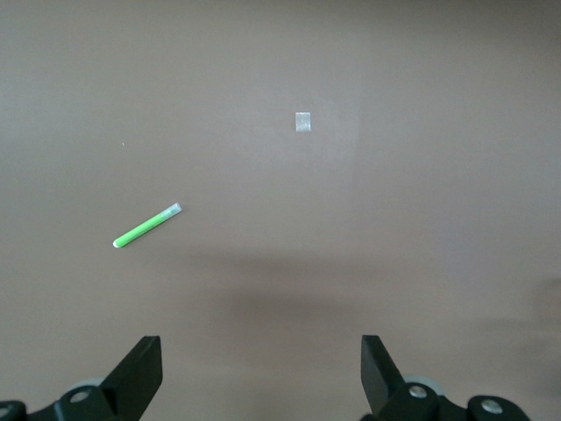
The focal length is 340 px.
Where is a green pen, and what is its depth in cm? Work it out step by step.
Location: (173, 210)
Edge pixels: (114, 246), (179, 206)
Size in pixels = √((179 - 114)² + (246 - 206)²) = 76 px
Real size ≈ 13.4 cm
Distance = focal length × real size / size in pixels = 340 × 13.4 / 76 = 59.9 cm
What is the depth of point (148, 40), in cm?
55.1
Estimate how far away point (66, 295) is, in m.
0.600
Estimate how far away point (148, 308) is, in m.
0.596
